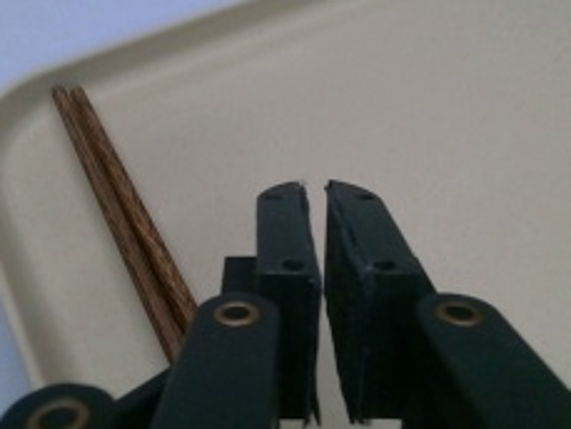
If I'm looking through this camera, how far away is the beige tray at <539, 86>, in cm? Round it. 19 centimetres
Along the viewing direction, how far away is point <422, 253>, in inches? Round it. 6 inches
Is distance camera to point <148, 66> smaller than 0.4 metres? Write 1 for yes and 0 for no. 1
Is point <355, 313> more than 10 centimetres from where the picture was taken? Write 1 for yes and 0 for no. 0
